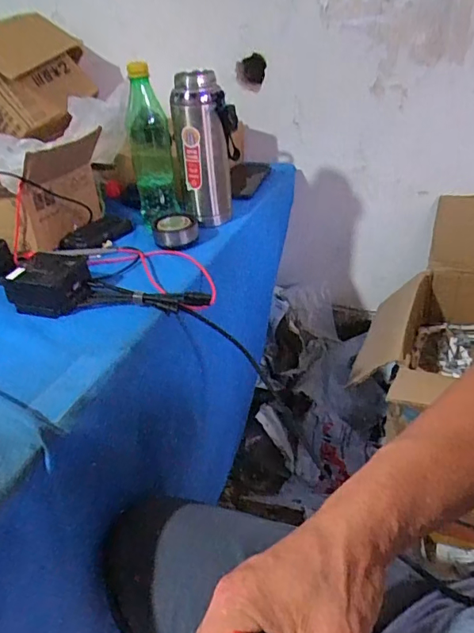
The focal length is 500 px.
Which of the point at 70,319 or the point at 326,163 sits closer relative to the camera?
the point at 70,319

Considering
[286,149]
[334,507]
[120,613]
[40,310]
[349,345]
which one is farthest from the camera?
[349,345]

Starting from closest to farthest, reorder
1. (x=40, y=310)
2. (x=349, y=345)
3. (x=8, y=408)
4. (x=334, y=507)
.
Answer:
1. (x=334, y=507)
2. (x=8, y=408)
3. (x=40, y=310)
4. (x=349, y=345)

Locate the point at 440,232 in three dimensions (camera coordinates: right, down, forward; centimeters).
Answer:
(40.9, -16.8, 100.1)

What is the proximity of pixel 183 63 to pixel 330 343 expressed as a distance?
0.711 m

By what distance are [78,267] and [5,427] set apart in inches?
9.33

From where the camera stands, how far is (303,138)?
101.3 centimetres

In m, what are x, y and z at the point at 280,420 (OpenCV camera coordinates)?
(0.098, 0.230, 1.105)

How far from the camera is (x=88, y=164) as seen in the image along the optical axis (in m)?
0.768

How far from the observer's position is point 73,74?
99.3cm

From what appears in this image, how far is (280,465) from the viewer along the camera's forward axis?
1121 millimetres

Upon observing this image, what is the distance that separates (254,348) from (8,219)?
21.20 inches

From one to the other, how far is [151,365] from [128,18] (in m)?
0.900

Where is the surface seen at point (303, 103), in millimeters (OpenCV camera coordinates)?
(128, -407, 953)

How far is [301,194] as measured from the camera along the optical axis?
1002 mm

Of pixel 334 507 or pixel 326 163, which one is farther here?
pixel 326 163

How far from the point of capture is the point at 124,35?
3.837ft

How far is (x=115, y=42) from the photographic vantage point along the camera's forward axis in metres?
1.207

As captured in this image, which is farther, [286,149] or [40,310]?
[286,149]

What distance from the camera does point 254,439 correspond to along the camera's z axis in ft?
3.638

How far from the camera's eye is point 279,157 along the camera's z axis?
1040mm

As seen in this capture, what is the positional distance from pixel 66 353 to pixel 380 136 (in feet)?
2.382

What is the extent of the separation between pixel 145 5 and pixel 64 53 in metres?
0.208
